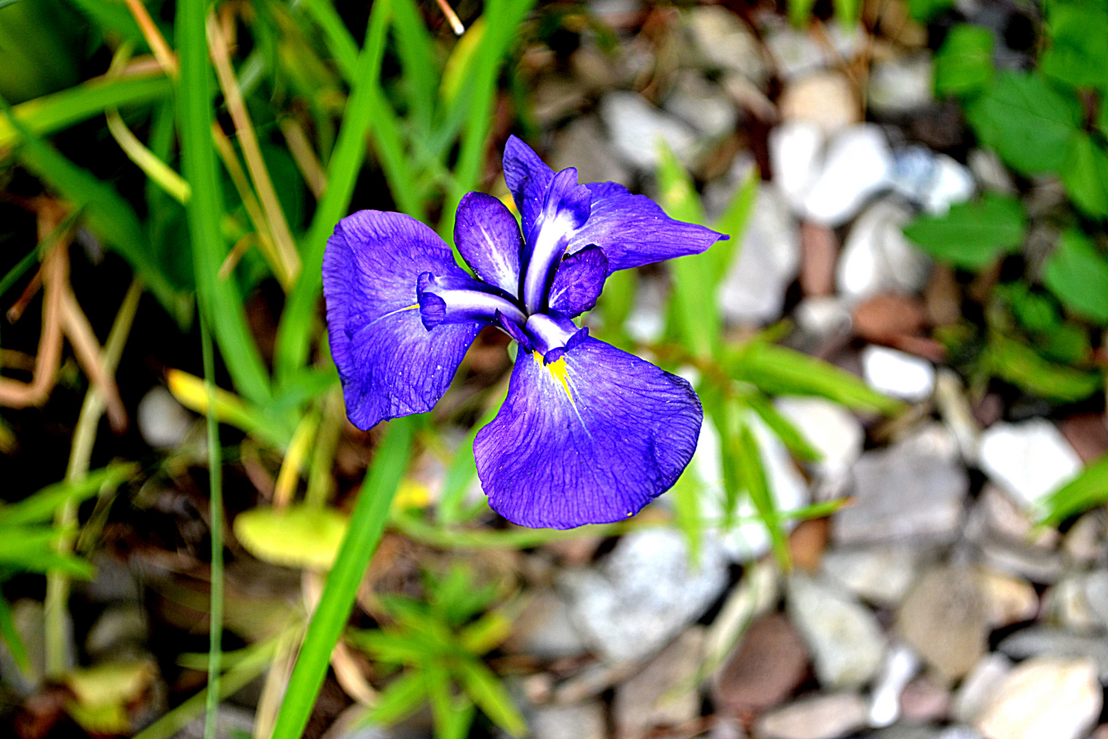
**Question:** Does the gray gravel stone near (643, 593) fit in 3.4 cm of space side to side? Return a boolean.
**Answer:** false

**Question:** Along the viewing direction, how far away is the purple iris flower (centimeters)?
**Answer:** The purple iris flower has a depth from the camera of 21.6 cm.

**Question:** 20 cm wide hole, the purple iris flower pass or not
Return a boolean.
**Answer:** true

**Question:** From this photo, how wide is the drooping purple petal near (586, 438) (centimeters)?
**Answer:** A gripper closing on the drooping purple petal near (586, 438) needs an opening of about 5.0 cm.

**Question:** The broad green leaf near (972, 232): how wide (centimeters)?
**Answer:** The broad green leaf near (972, 232) is roughly 2.5 cm across.

